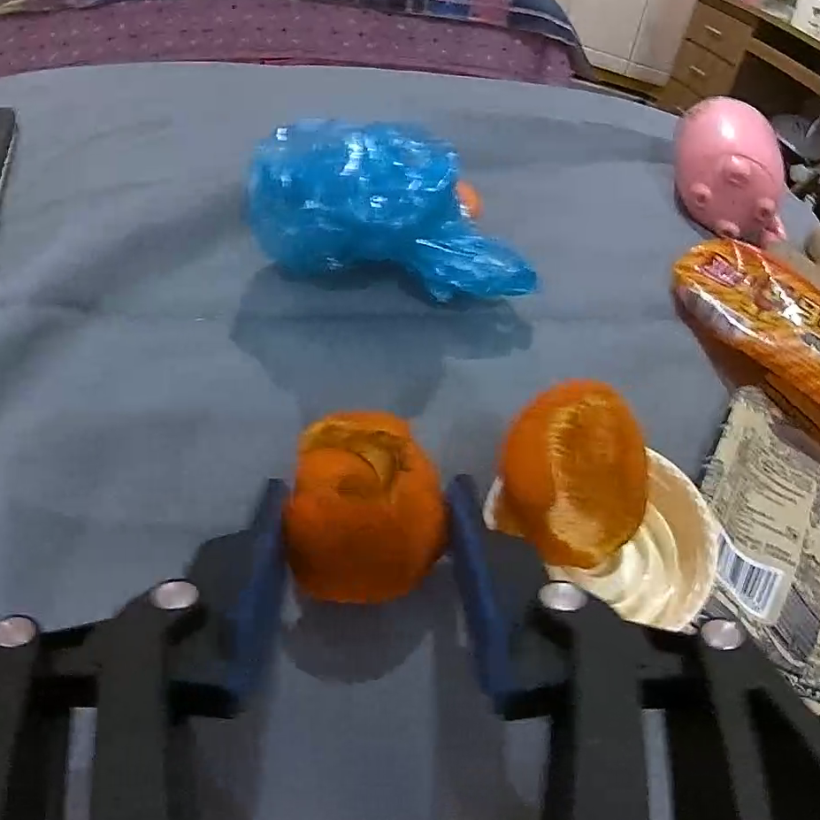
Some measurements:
Input: If the arm is centered on the orange peel ball at (360, 532) and needs to be centered on the cream cup at (667, 559), does it move right or left in the camera view?
Output: right
Input: If image x increased to the left instead, would the x of the cream cup at (667, 559) minus the x of the orange peel ball at (360, 532) be negative or positive?
Output: negative
Input: Does a rightward nudge carry the grey-blue cloth at (14, 468) toward the centre or away from the centre of the image?
Output: toward the centre
